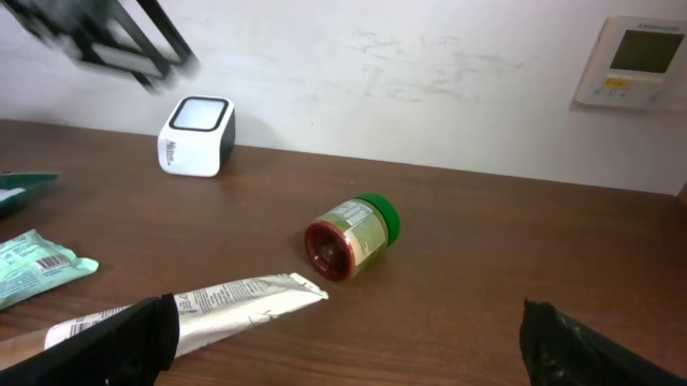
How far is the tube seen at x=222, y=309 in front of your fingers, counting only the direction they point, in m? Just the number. 0.13
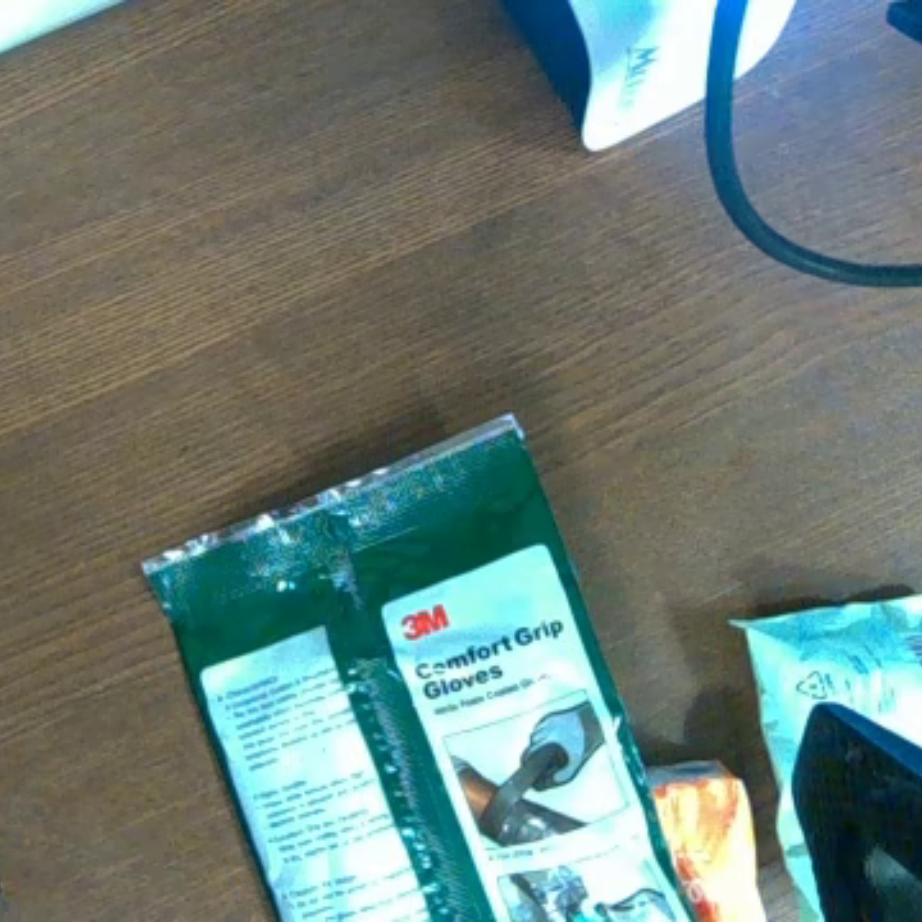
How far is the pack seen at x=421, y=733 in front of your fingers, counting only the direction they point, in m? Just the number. 0.13
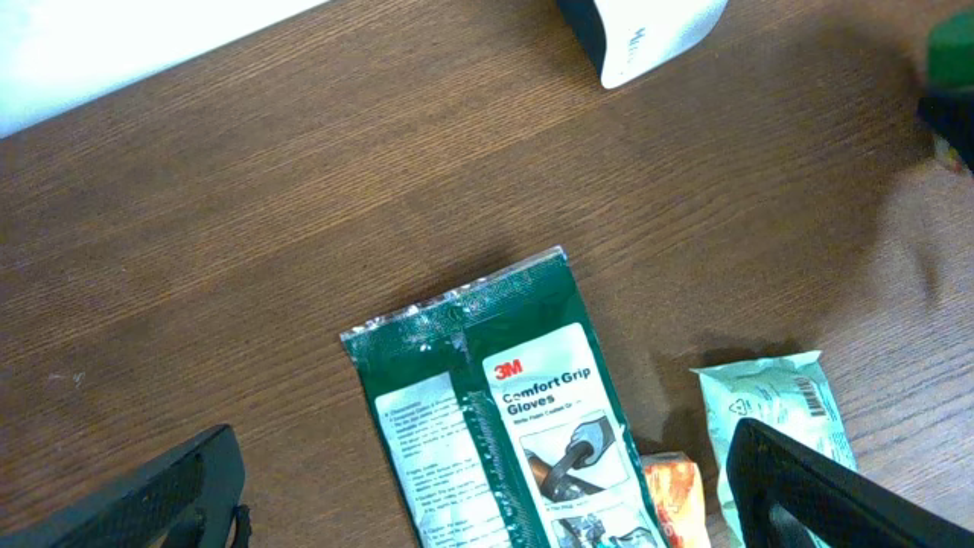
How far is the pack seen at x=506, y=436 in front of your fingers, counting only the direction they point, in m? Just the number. 0.13
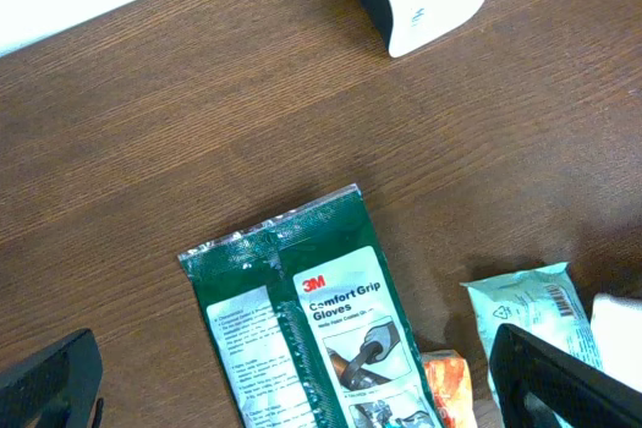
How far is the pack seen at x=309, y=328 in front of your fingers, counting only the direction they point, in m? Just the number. 0.14
